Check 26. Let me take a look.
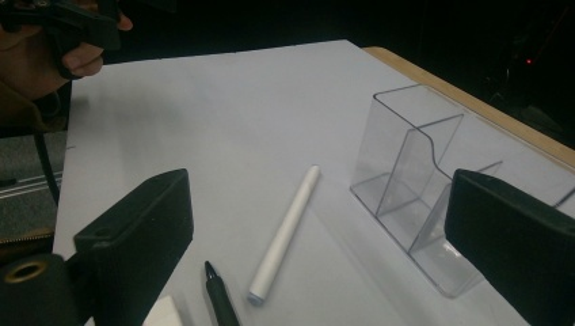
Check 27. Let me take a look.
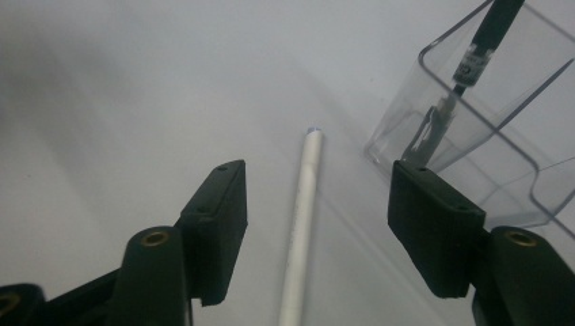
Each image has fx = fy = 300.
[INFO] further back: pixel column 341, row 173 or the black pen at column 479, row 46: Pixel column 341, row 173
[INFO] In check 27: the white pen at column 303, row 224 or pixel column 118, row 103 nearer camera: The white pen at column 303, row 224
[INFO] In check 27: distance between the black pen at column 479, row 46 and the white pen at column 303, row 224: 13.6 cm
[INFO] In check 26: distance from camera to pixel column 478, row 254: 8.0 cm
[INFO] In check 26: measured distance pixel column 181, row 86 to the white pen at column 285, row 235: 29.9 cm
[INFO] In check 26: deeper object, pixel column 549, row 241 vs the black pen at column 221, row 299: The black pen at column 221, row 299
